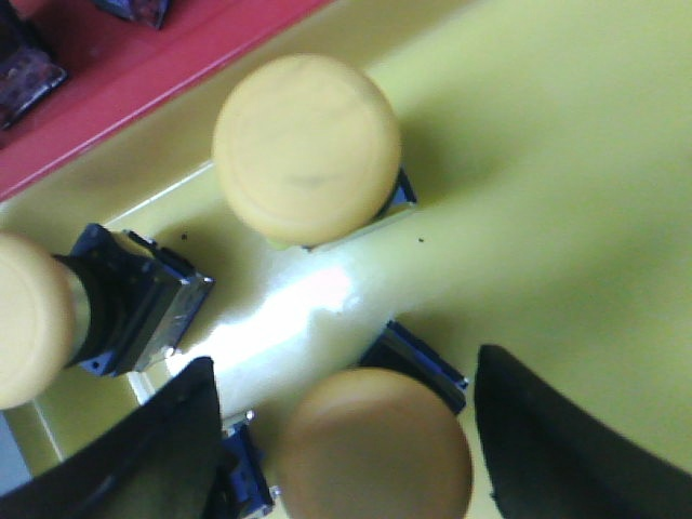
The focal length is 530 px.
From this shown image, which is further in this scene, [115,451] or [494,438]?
[494,438]

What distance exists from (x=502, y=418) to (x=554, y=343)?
81 mm

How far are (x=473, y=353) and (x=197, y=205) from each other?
0.352 feet

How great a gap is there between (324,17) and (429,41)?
0.041 m

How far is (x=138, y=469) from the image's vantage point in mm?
74

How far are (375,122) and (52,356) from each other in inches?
3.28

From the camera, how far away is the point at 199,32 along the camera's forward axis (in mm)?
159

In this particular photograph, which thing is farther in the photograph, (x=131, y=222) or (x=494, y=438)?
(x=131, y=222)

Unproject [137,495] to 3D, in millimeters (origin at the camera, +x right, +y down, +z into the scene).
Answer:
(-28, 34, 73)

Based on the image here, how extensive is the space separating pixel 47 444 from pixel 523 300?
15.7 cm

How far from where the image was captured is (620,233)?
169 millimetres

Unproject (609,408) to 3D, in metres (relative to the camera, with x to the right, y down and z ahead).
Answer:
(0.083, 0.050, 0.168)

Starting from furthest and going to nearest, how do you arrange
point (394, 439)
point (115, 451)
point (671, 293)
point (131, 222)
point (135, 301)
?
point (131, 222)
point (671, 293)
point (135, 301)
point (394, 439)
point (115, 451)

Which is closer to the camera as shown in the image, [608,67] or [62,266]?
[62,266]

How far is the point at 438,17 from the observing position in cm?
17.6

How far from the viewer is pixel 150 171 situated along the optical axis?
7.21 inches

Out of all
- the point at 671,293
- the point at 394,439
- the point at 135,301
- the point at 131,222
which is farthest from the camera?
the point at 131,222

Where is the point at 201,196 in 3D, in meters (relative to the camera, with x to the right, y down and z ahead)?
(-0.050, -0.018, 0.189)

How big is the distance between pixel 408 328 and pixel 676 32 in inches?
4.97

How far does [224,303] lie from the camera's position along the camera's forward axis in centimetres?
18.6

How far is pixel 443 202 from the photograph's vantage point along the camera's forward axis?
0.177m

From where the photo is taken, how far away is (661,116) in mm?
169

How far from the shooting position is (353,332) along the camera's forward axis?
0.588 ft
